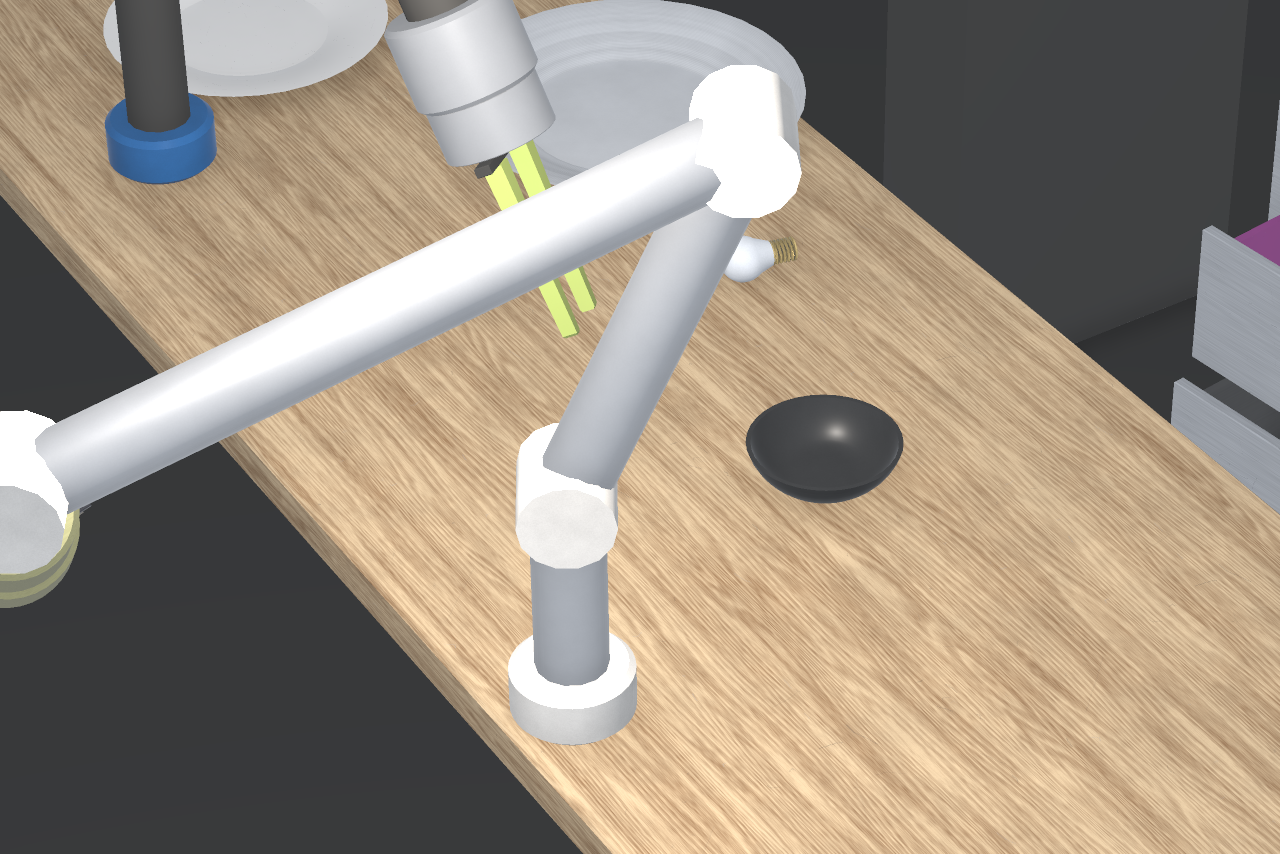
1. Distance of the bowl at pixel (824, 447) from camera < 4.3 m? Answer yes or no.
yes
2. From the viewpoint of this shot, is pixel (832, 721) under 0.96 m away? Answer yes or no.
no
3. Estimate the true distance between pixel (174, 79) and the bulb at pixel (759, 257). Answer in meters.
~0.42 m
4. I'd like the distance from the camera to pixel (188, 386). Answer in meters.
~2.01 m
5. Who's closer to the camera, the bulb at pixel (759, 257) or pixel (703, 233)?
pixel (703, 233)
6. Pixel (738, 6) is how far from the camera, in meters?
~4.71 m
